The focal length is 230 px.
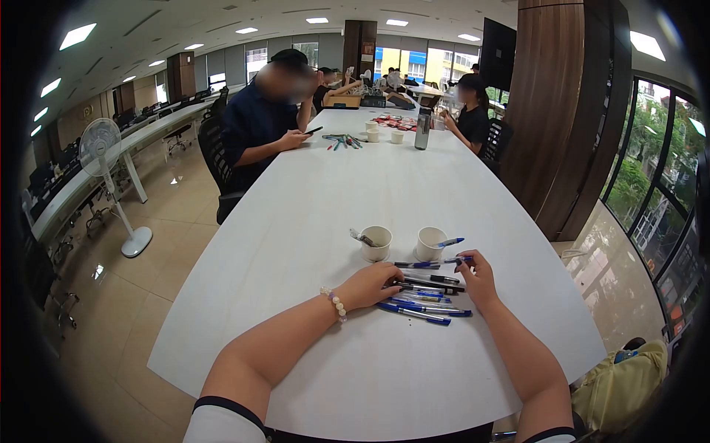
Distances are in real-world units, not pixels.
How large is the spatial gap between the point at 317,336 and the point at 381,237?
0.26 m

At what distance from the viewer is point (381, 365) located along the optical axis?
0.29 metres

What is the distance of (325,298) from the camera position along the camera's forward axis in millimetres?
342

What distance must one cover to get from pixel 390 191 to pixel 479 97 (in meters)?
1.11

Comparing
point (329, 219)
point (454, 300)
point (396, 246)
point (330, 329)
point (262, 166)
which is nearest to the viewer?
point (330, 329)

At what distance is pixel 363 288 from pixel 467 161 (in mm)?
875

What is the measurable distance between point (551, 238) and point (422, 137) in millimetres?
1492

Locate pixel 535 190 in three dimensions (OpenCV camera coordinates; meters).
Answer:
(1.220, -0.107, 1.309)

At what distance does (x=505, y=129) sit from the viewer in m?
1.51

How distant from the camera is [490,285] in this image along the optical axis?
36.4cm

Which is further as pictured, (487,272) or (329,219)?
(329,219)

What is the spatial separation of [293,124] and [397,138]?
567 mm

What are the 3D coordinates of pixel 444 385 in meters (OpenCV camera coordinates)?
(0.122, 0.281, 0.255)

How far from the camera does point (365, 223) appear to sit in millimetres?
596

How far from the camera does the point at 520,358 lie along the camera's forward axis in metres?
0.24

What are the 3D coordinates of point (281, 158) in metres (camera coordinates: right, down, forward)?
(-0.359, -0.201, 0.906)

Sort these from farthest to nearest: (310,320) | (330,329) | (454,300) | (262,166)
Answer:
(262,166)
(454,300)
(330,329)
(310,320)

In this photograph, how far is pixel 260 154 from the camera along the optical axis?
0.93 metres

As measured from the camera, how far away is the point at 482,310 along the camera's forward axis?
0.35 meters

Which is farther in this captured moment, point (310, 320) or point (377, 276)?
point (377, 276)

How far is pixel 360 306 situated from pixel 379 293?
42 millimetres

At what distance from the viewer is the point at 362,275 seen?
390 mm
